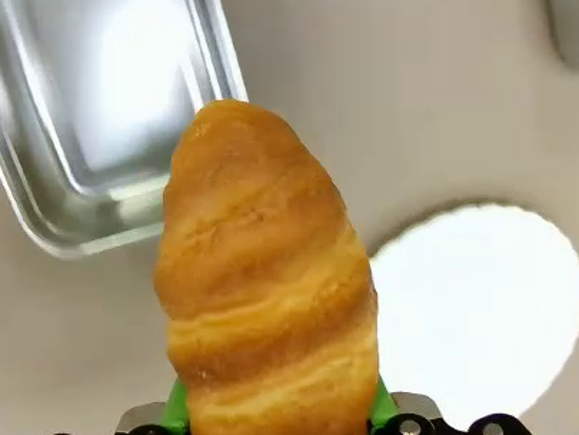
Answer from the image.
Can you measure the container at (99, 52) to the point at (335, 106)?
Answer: 14.0 cm
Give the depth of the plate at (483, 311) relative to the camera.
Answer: 36.8 cm
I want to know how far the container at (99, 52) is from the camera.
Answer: 26.7 cm
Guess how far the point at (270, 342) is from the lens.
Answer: 10.4 cm
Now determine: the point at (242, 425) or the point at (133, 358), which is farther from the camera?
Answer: the point at (133, 358)
